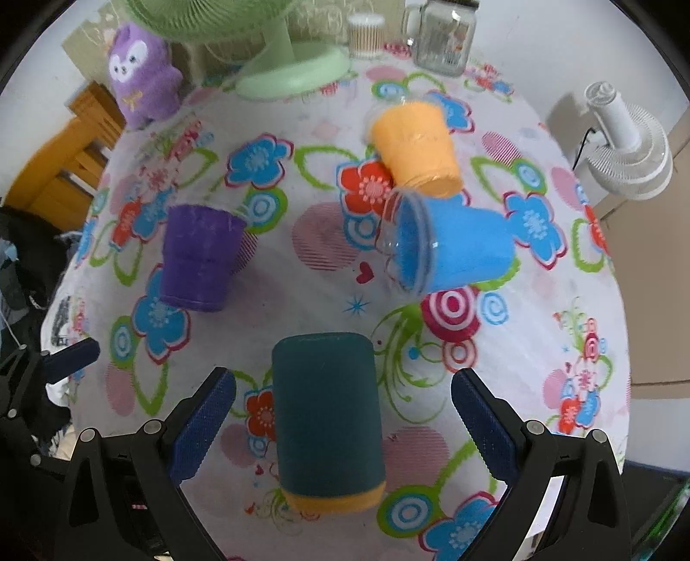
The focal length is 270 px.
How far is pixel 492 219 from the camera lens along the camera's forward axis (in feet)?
0.496

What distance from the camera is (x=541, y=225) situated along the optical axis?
0.207 meters

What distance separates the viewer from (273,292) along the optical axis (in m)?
0.210

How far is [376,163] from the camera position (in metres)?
0.234

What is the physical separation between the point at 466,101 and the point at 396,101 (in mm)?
101

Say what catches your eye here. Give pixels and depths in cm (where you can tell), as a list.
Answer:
- purple plush toy [142,73]
- small white cup [365,29]
- dark teal cup [327,418]: 13.2 cm
- glass jar [444,39]
- white fan [625,143]
- blue cup [448,248]: 14.0 cm

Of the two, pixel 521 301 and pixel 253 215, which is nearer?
pixel 521 301

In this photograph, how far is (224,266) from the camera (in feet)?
0.593

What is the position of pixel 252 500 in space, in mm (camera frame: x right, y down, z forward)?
(-77, 176, 168)

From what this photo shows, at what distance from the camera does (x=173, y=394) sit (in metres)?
0.195

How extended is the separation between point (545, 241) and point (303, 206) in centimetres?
23.8

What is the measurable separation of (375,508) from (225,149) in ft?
1.287

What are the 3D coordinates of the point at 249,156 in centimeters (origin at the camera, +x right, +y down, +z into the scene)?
(-10.2, -15.1, 24.9)

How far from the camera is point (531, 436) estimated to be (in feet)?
0.193

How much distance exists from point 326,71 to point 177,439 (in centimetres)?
40.9

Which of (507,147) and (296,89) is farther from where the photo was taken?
(296,89)

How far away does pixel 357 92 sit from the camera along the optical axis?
26.6 centimetres
